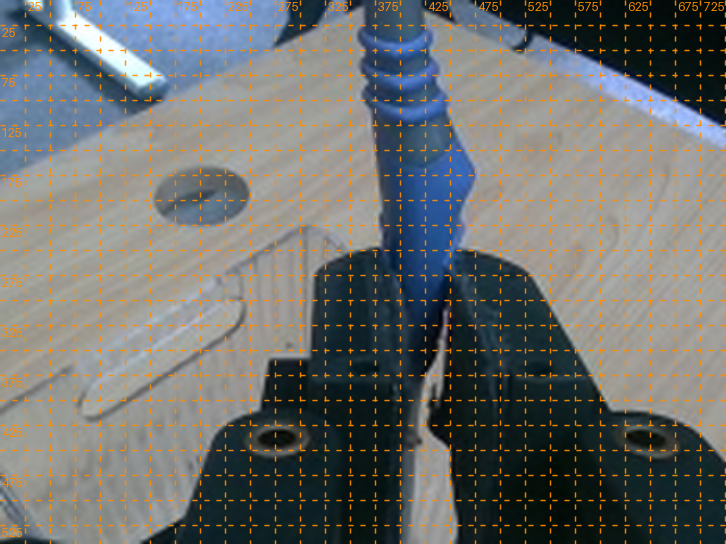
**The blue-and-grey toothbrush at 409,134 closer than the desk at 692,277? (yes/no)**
yes

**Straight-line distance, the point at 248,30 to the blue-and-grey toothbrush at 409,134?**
173.6 centimetres

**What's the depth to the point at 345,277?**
9.9 centimetres

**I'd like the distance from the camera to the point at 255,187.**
42.1 centimetres

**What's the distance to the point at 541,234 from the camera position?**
40.7 centimetres

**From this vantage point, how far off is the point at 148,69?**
151.8 centimetres

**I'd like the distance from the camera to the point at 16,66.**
156.9 centimetres

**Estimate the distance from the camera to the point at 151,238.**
38.8 centimetres

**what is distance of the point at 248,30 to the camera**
172.4 centimetres

